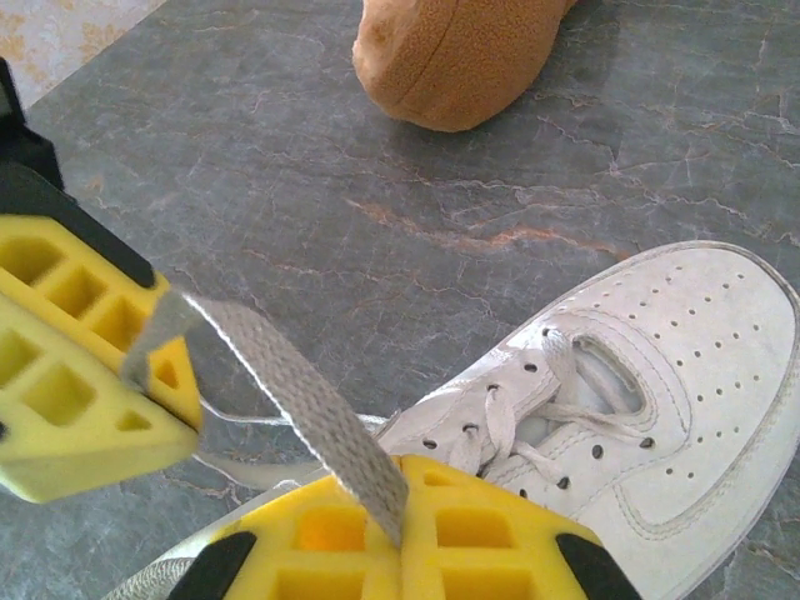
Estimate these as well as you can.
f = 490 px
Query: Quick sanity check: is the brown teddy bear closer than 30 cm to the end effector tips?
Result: yes
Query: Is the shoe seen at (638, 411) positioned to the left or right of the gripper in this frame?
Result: right
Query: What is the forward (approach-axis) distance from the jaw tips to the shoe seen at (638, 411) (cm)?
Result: approx. 3.9 cm
